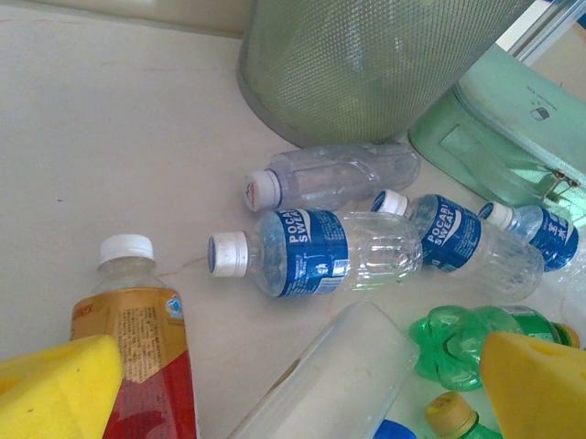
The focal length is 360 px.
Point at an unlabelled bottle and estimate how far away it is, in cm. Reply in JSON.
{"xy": [318, 177], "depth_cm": 29.7}
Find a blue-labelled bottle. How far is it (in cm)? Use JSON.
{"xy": [462, 246], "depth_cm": 30.8}
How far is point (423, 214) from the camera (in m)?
0.316
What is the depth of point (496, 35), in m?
0.291
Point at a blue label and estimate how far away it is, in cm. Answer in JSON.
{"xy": [314, 232], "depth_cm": 24.2}
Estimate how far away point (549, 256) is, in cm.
36.8
